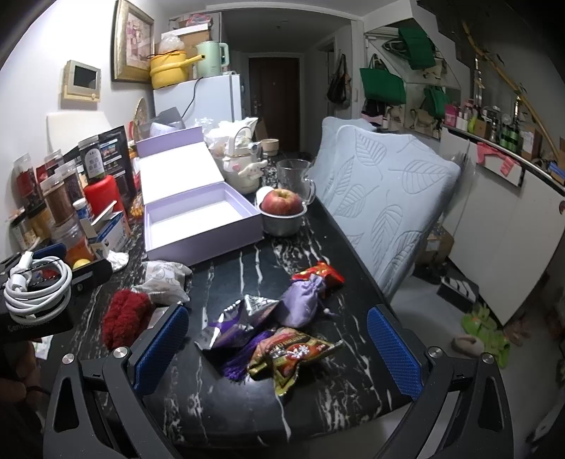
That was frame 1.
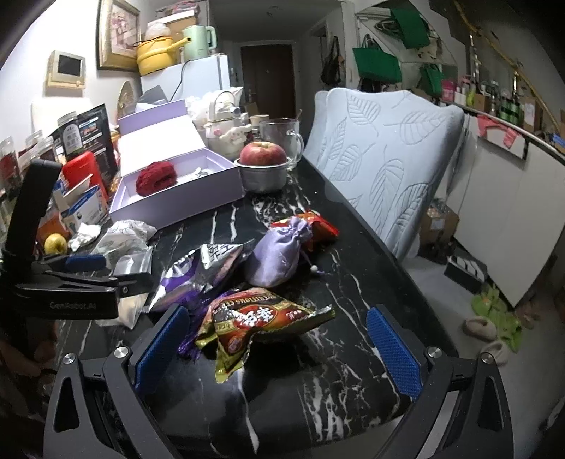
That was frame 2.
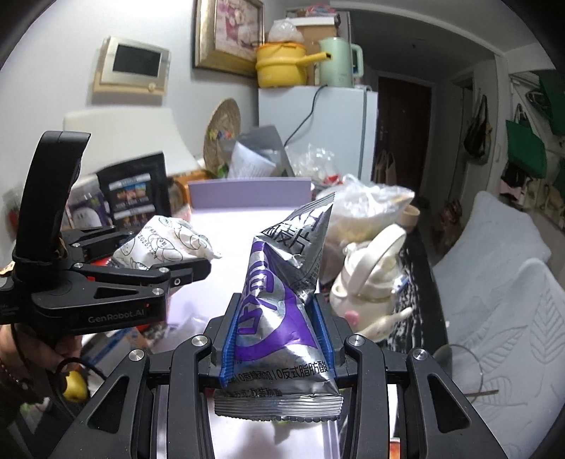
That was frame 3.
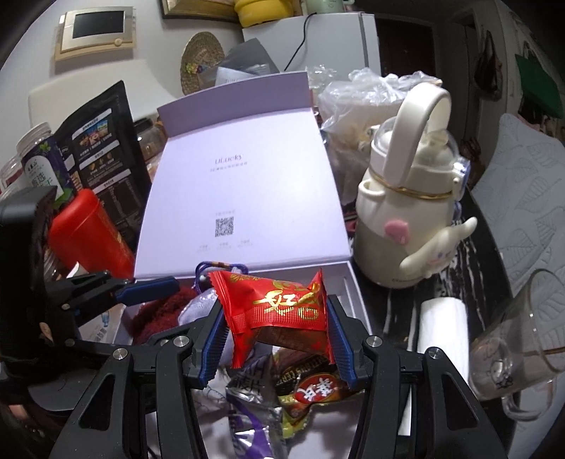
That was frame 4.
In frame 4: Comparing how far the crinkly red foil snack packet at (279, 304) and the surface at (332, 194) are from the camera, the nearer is the crinkly red foil snack packet at (279, 304).
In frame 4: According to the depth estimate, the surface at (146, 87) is 36.0 centimetres from the camera.
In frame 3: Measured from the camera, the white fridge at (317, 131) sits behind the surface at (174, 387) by 75.3 centimetres.
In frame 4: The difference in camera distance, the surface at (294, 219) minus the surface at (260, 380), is 7.7 centimetres.
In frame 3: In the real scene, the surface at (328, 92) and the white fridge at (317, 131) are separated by 17.6 centimetres, point to point.
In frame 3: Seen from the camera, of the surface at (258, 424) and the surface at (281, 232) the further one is the surface at (258, 424).
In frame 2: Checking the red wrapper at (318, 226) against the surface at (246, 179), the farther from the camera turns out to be the surface at (246, 179).
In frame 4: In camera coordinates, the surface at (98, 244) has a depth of 21.1 centimetres.
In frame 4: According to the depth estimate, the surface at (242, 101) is 25.2 centimetres from the camera.
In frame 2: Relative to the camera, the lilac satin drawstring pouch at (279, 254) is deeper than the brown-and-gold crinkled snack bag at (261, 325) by 6.5 centimetres.
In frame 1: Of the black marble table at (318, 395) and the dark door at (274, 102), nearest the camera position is the black marble table.
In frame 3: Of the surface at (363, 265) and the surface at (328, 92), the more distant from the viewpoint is the surface at (328, 92).
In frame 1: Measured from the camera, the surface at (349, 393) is 18.8 centimetres away.
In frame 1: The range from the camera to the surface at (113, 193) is 42.4 centimetres.
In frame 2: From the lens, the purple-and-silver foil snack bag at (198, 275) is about 17.9 centimetres away.
